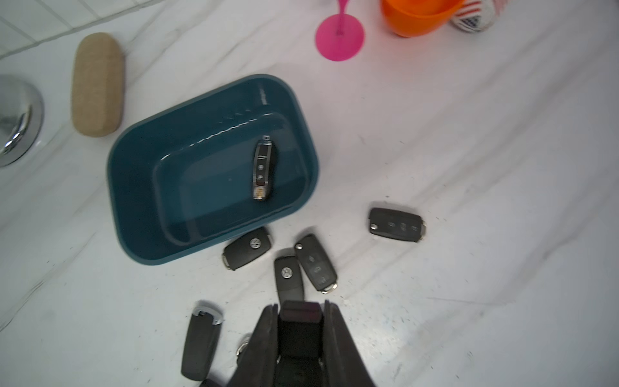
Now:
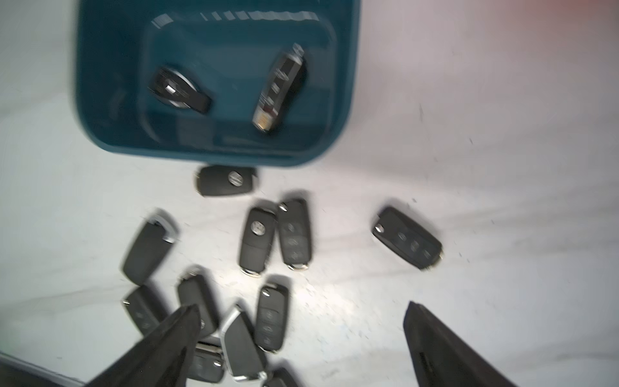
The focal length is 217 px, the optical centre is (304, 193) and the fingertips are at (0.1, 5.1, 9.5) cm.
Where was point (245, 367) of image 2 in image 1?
out of view
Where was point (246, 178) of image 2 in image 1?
[263, 239]
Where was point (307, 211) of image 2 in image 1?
[318, 241]
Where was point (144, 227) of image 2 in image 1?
[191, 322]
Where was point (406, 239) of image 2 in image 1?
[395, 224]
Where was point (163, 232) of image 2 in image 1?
[211, 317]
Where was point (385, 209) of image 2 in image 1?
[371, 211]
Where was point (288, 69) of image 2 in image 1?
[265, 152]
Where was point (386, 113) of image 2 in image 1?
[340, 149]
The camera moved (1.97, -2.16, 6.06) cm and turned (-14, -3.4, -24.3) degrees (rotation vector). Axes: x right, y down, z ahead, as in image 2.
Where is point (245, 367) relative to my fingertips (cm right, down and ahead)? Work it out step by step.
Same point in image 1: out of view, so can't triangulate
Estimated depth: about 23.1 cm
Right of the camera: about -6.2 cm
Down from the camera: about 17.3 cm
Offset = (right, down, depth) - fingertips = (-6.2, 17.3, 23.1) - (0.1, 5.1, 9.5) = (-6.3, 12.2, 13.6) cm
Between the fingers? no
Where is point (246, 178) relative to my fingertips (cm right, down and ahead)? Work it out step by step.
Same point in image 1: (263, 239)
Lens distortion: small, but non-square pixels can throw off triangulation
Estimated depth: about 22.8 cm
Right of the camera = (x - centre x) * depth / focal length = (246 - 304) * 22.8 / 217 = -6.1 cm
Down from the camera = (y - centre y) * depth / focal length = (178 - 193) * 22.8 / 217 = -1.6 cm
Offset = (right, down, depth) - fingertips = (-6.1, -1.6, 22.8) - (0.1, 5.1, 9.5) = (-6.2, -6.7, 13.3) cm
Between the fingers? no
